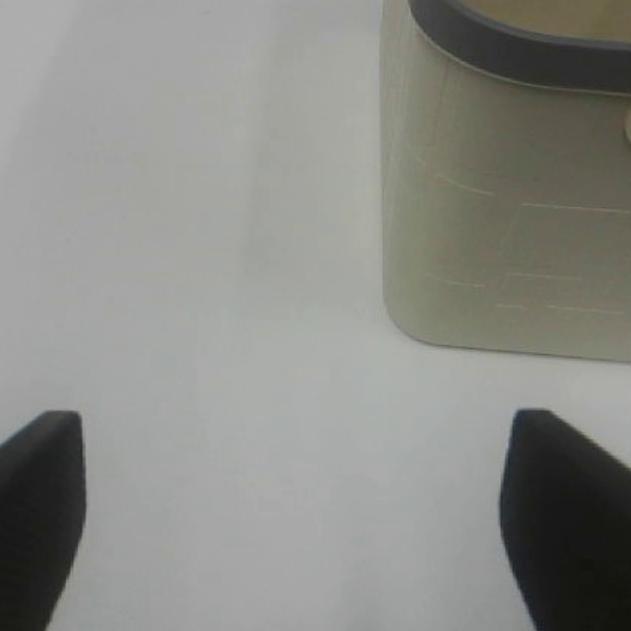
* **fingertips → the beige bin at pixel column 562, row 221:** 23.9cm
